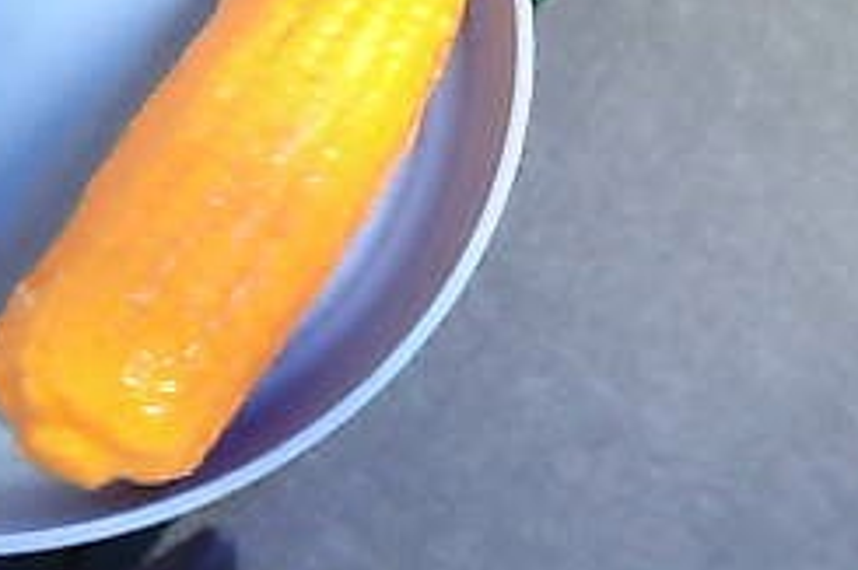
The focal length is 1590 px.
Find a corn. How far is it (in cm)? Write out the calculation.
Location: (239, 183)
Edge pixels: (149, 106), (348, 242)
Size in pixels = √((348 − 149)² + (242 − 106)²) = 241 px
Physical size ≈ 4.5 cm
Distance = focal length × physical size / size in pixels = 1590 × 4.5 / 241 = 29.7 cm
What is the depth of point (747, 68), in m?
0.38
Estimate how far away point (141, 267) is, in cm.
28.2
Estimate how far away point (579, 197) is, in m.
0.36
